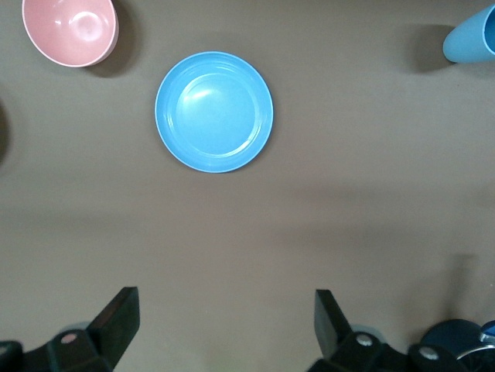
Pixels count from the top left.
To bring the fingertips to the blue plate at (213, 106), the gripper must move 5 centimetres to the left, 16 centimetres up and 38 centimetres forward.
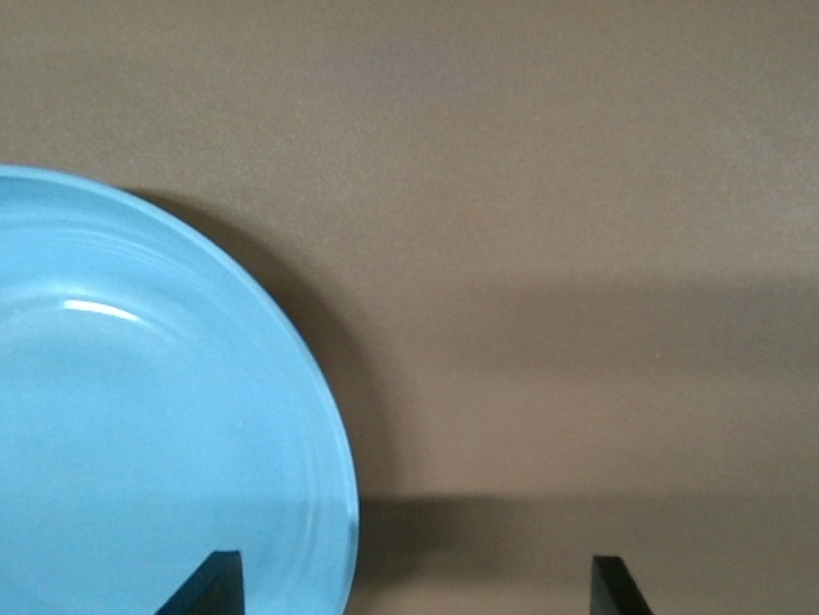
To bring the fingertips to the blue plate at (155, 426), the gripper must move 9 centimetres to the left, 3 centimetres up and 4 centimetres forward.
